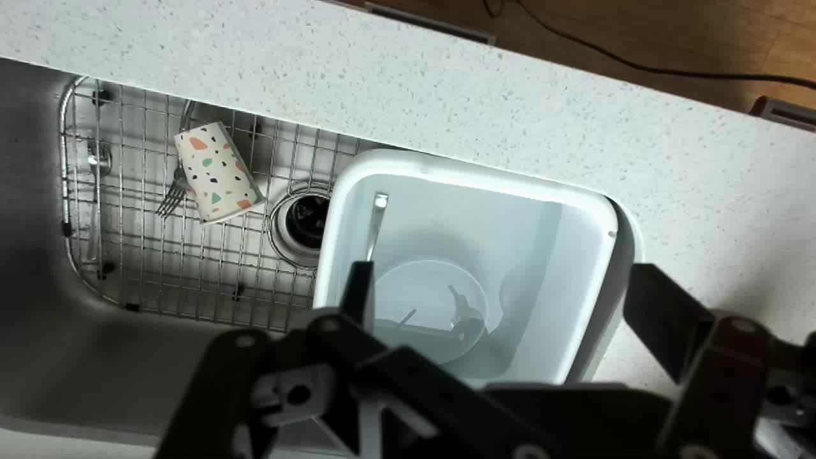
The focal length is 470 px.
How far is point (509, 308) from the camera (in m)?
0.665
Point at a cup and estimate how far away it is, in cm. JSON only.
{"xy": [218, 173], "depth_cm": 56.1}
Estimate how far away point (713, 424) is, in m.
0.076
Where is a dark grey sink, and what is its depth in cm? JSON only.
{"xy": [37, 267], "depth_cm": 62.4}
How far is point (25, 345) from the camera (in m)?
0.589
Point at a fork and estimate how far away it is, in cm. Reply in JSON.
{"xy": [173, 194], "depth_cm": 64.9}
